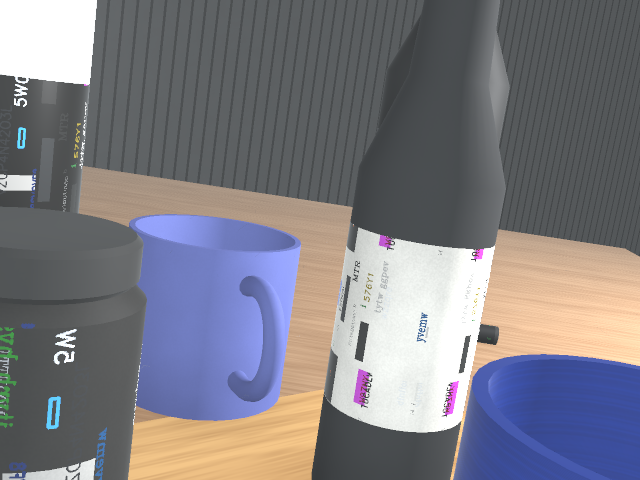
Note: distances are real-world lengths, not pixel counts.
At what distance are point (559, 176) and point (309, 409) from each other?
12.807ft

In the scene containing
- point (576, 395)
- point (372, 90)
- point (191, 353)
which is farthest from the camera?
point (372, 90)

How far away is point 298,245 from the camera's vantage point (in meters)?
0.392

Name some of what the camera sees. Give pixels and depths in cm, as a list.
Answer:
- mug (213,315): 35.9 cm

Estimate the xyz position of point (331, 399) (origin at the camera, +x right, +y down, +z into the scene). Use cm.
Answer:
(0.5, 6.6, 31.1)

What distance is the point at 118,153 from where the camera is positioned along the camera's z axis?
109.18 inches

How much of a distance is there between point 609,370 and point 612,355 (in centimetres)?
46.1

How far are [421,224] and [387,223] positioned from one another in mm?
13

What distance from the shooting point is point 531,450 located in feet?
0.377

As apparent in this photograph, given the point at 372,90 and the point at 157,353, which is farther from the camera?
the point at 372,90

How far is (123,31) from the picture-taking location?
2.681 metres

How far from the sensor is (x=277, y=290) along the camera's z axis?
0.375 meters

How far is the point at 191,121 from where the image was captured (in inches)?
113.87

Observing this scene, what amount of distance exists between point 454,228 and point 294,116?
2.891 m

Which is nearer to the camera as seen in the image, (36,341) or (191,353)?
(36,341)

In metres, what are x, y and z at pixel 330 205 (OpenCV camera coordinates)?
(0.017, -0.055, 1.204)

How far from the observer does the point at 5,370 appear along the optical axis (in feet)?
0.646

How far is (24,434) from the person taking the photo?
202 millimetres
